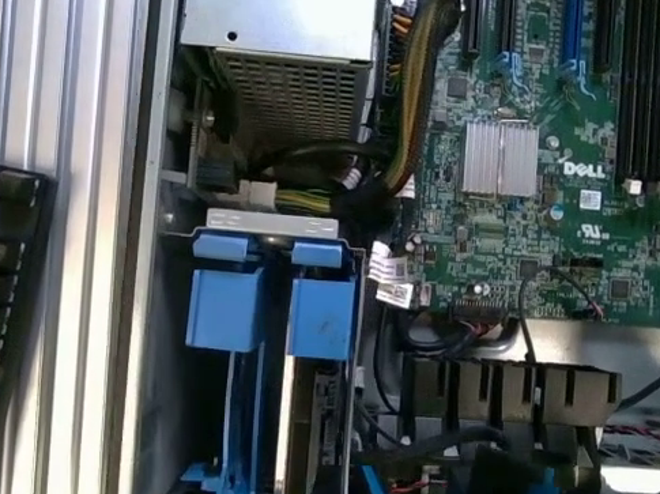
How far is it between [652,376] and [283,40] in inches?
11.79

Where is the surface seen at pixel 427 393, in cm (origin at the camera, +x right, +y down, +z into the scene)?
(4.4, 6.6, 23.6)

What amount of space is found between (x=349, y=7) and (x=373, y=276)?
12.0 centimetres

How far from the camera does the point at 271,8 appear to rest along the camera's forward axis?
17.6cm

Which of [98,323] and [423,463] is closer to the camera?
[423,463]

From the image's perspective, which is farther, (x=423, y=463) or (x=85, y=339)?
(x=85, y=339)

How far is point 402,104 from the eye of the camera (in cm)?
24.2

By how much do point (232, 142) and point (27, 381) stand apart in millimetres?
223

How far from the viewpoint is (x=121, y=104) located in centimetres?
34.5

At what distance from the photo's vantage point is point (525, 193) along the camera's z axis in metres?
0.306

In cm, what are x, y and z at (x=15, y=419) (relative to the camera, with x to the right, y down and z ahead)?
(-19.3, 10.6, 32.9)

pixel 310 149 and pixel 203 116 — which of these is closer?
pixel 203 116

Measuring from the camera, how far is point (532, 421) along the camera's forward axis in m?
0.236

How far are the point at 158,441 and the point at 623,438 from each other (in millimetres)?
231

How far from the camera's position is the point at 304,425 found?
0.592 ft

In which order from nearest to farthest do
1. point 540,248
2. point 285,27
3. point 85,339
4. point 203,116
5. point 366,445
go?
point 285,27, point 203,116, point 366,445, point 540,248, point 85,339

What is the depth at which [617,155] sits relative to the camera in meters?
0.317

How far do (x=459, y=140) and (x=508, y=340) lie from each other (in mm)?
125

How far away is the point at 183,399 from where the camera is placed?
0.709ft

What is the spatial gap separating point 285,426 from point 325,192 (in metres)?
0.114

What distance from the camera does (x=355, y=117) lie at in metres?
0.231

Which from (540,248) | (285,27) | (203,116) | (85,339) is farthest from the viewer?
(85,339)

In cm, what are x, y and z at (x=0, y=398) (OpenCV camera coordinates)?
(-19.3, 8.9, 31.6)
